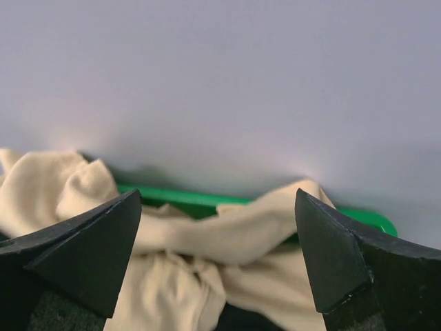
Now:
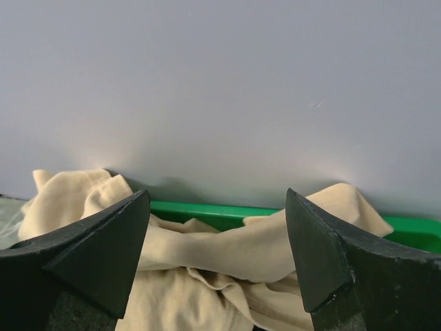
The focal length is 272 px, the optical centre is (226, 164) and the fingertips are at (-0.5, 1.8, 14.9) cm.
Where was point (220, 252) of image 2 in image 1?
[202, 238]
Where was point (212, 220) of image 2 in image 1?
[185, 206]
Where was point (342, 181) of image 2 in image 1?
[306, 177]
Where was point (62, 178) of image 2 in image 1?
[31, 160]
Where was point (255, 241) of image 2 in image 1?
[234, 230]
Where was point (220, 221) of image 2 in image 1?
[192, 208]
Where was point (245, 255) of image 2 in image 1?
[225, 242]
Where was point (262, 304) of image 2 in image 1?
[234, 283]
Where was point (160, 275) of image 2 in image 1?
[140, 259]
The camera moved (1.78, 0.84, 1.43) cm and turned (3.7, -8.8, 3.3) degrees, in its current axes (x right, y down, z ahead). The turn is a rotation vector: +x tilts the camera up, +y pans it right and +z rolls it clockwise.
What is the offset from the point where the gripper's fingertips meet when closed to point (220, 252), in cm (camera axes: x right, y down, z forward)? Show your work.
Match in image 1: (202, 238)
Lens distortion: small
With the camera's turn undone = (202, 238) rotated by (-3.7, 8.8, -3.3) degrees = (249, 257)
Parallax in x = 249 − 220 = 29 px
Pixels from centre = 249 − 226 = 23 px
Depth = (focal length × move right − pixels from centre × move ahead) ÷ parallax = (272 × 1.78 − 23 × 1.43) ÷ 29 = (484.16 − 32.89) ÷ 29 = 451.27 ÷ 29 = 15.6 cm
Right of the camera = (x − centre x) × depth ÷ focal length = (220 − 226) × 15.6 ÷ 272 = -0.3 cm
Down from the camera = (y − centre y) × depth ÷ focal length = (252 − 164) × 15.6 ÷ 272 = 5.0 cm
From the fingertips = (right, down, depth) − fingertips = (-0.3, 5.0, 15.6) − (-0.5, 1.8, 14.9) = (0.2, 3.2, 0.7) cm
Would the fingertips close on that exact spot? no
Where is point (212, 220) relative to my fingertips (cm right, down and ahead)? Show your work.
Match in image 1: (185, 206)
Lens distortion: small
With the camera's turn undone = (185, 206) rotated by (-3.7, 8.8, -3.3) degrees = (230, 225)
Parallax in x = 230 − 212 = 18 px
Pixels from centre = 230 − 226 = 4 px
Depth = (focal length × move right − pixels from centre × move ahead) ÷ parallax = (272 × 1.78 − 4 × 1.43) ÷ 18 = (484.16 − 5.72) ÷ 18 = 478.44 ÷ 18 = 26.6 cm
Right of the camera = (x − centre x) × depth ÷ focal length = (212 − 226) × 26.6 ÷ 272 = -1.4 cm
Down from the camera = (y − centre y) × depth ÷ focal length = (220 − 164) × 26.6 ÷ 272 = 5.5 cm
From the fingertips = (right, down, depth) − fingertips = (-1.4, 5.5, 26.6) − (-0.5, 1.8, 14.9) = (-0.9, 3.7, 11.7) cm
Would the fingertips close on that exact spot? no
